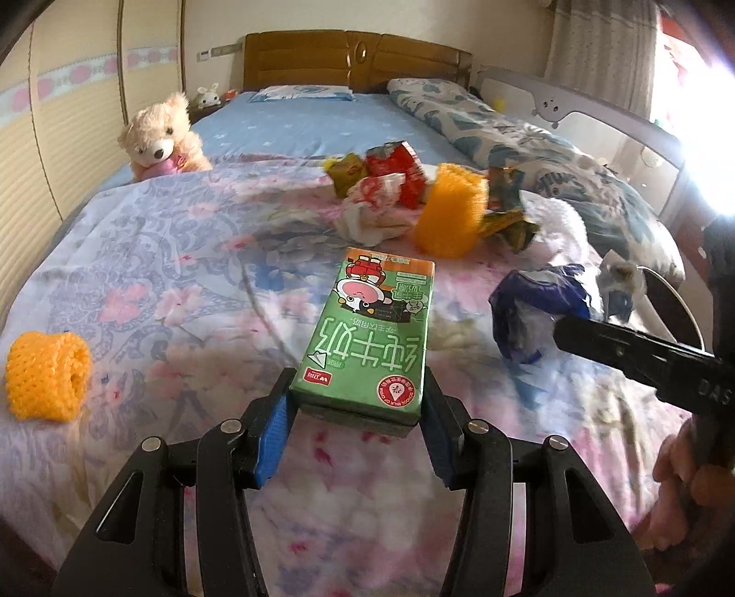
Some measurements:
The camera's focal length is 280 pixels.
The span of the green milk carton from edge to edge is 5 centimeters.
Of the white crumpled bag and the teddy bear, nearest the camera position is the white crumpled bag.
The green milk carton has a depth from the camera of 11 centimeters.
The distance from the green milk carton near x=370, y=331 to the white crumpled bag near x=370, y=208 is 14 centimeters.
